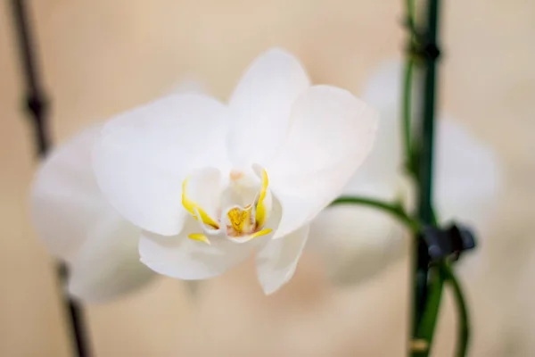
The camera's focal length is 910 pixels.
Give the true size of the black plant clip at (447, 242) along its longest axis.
1.9cm
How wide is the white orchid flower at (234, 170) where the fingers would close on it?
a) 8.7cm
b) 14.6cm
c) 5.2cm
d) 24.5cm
a)
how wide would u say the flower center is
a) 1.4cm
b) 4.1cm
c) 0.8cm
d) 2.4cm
d)
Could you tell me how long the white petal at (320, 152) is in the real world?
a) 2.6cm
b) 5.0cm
b)
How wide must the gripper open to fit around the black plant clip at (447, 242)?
1.1cm
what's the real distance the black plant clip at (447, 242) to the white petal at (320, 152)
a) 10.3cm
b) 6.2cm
b)
